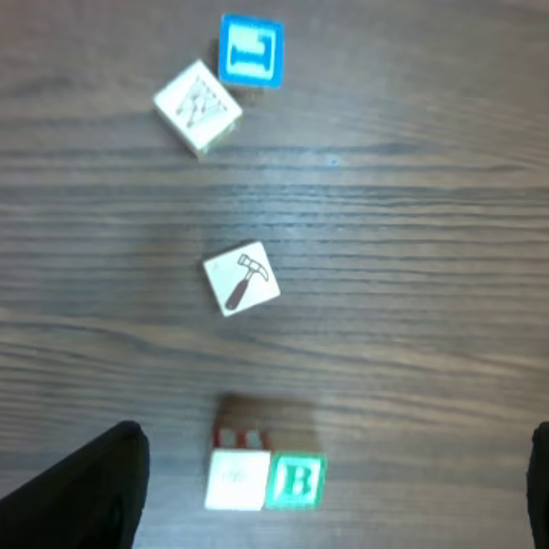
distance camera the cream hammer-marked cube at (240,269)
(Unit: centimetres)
24.2 cm
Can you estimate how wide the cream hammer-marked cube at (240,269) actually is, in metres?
0.030 m
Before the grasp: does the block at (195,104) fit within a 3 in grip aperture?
yes
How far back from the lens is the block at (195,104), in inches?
9.1 in
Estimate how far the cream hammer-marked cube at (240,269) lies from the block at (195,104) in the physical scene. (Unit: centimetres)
8.0 cm
